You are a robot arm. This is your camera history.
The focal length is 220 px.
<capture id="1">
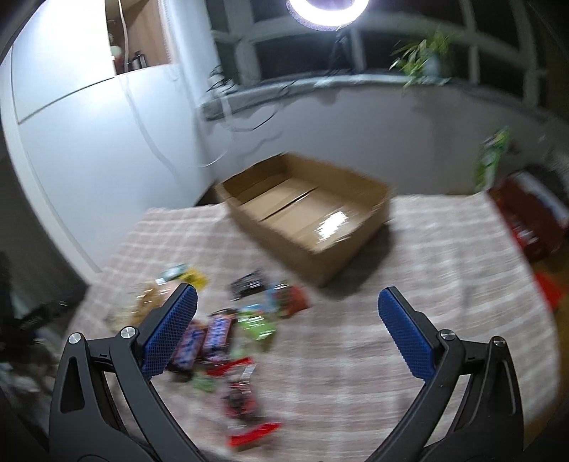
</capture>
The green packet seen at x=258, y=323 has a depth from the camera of 21.9 centimeters.
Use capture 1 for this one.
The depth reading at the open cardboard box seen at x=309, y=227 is 35.2 centimeters.
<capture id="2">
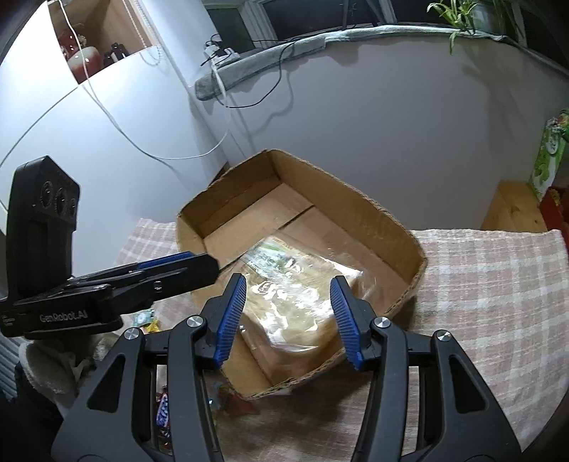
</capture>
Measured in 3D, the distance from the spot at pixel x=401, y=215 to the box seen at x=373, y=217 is 62.6 centimeters.
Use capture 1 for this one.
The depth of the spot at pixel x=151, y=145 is 53.1 centimeters.
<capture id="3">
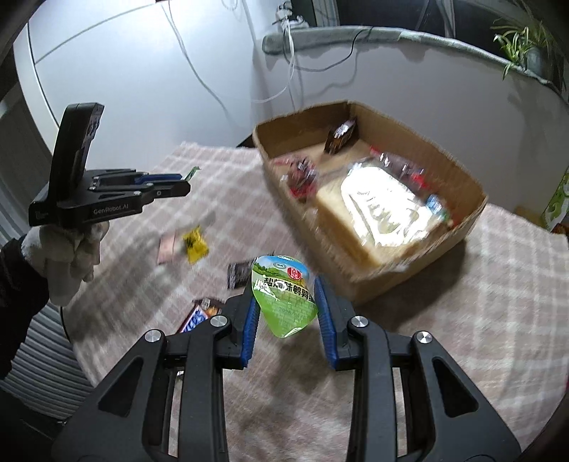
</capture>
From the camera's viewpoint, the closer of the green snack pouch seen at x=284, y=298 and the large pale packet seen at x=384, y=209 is the green snack pouch.
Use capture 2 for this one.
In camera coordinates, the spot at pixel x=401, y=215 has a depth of 71.0 centimeters.
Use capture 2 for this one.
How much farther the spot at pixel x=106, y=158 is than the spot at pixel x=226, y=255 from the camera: 9.8 centimeters.
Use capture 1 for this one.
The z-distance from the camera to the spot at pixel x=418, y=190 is 75.6 centimeters.
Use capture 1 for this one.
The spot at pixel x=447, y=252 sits 25.3 centimeters from the camera.
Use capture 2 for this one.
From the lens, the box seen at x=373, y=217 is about 18.3 centimeters away.
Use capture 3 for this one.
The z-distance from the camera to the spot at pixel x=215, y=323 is 7.5 centimeters.
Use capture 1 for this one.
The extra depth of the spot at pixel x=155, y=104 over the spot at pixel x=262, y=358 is 31.4 centimeters.
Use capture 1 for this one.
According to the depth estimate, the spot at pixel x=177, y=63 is 57.2 centimeters from the camera.
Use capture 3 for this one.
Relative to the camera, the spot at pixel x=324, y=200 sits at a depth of 20.0 centimeters.
